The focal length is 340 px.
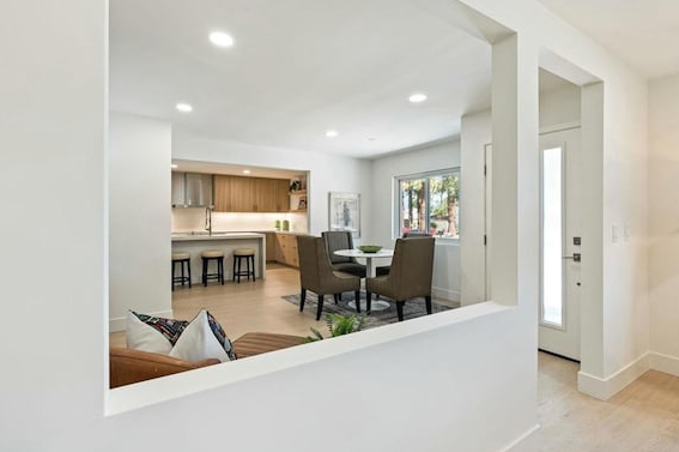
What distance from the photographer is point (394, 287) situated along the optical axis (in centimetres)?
387

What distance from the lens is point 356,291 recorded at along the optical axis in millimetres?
4364

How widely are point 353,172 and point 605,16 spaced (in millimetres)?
4961

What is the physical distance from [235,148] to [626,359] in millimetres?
5257

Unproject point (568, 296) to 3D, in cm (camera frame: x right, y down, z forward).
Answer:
(207, 63, 317)

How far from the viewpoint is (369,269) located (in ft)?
14.7

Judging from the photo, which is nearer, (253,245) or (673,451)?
(673,451)

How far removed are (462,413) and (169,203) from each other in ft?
13.0

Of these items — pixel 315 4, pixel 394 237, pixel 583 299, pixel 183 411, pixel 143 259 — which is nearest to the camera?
pixel 183 411

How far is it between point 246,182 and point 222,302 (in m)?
4.07

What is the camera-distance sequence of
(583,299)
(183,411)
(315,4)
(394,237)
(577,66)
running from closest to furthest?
(183,411) → (315,4) → (577,66) → (583,299) → (394,237)

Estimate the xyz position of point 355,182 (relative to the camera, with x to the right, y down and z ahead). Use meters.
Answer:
(0.30, -0.87, 6.83)

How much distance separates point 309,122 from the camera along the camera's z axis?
4333 millimetres

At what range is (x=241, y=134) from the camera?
16.1ft

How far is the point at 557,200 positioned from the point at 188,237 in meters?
5.54

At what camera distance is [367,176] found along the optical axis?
7.00 meters

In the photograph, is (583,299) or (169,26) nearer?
(169,26)

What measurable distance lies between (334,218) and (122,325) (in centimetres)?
379

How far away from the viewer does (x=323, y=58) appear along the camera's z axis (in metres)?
2.53

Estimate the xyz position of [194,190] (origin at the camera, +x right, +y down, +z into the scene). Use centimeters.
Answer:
(-326, -82, 763)

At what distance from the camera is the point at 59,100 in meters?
0.74

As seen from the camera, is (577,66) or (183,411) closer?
(183,411)

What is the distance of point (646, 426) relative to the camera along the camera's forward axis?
2.22 meters
